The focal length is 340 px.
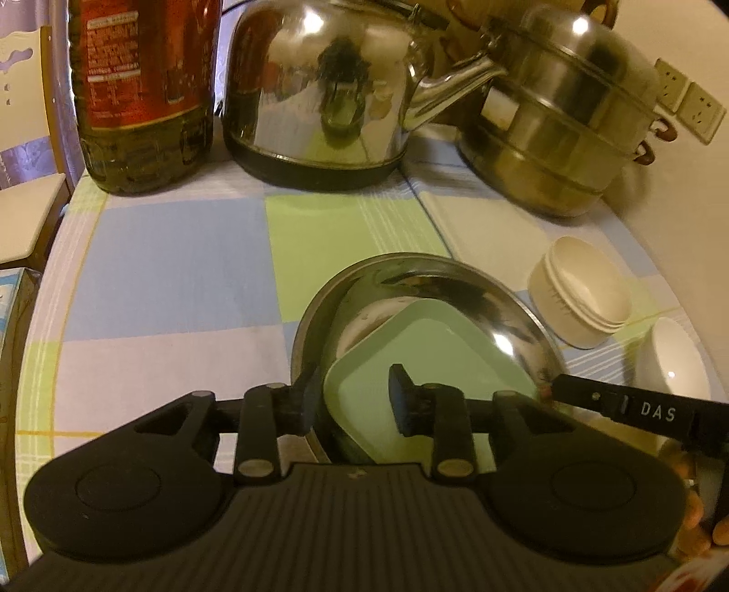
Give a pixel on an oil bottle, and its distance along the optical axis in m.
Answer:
[141, 91], 0.208 m

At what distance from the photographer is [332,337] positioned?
0.217m

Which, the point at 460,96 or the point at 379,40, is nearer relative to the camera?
the point at 379,40

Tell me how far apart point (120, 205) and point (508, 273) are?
402 millimetres

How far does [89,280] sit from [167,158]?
138 millimetres

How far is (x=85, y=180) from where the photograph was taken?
28.2 cm

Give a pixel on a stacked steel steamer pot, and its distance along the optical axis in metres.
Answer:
(561, 123), 0.308 metres

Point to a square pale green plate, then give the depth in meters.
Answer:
[438, 355], 0.248 meters

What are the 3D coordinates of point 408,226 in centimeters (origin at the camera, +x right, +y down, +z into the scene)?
(5.4, -6.3, 34.1)

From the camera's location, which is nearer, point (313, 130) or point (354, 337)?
point (354, 337)

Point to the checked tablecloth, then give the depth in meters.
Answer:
(173, 273), 0.242 meters

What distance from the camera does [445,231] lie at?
34.6 centimetres

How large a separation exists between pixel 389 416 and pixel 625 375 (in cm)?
27.8

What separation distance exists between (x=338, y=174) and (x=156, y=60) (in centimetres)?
21.2

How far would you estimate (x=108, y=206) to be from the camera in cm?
26.8

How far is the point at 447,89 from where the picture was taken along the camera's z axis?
0.270 metres

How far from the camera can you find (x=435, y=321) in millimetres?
264

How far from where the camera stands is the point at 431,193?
0.386 m

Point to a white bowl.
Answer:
[675, 360]

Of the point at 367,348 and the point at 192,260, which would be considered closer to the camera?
the point at 367,348

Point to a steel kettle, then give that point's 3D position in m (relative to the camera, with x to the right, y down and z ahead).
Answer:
[319, 87], at (-0.033, -0.182, 0.268)

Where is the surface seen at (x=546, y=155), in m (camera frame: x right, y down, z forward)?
(0.231, -0.162, 0.344)

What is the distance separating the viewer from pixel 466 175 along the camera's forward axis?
434 millimetres
